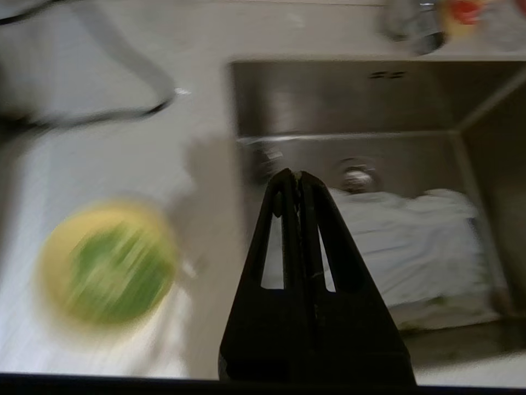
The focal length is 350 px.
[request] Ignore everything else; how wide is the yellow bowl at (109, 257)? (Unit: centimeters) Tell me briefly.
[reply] I'd estimate 12.0 centimetres.
